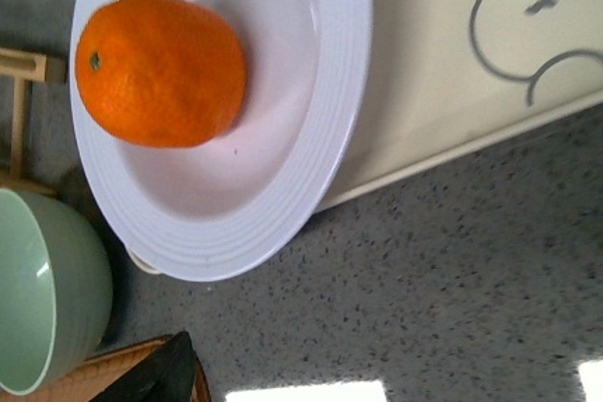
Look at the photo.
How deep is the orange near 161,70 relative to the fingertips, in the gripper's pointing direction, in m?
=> 0.166
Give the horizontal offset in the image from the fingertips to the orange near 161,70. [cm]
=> left 9.7
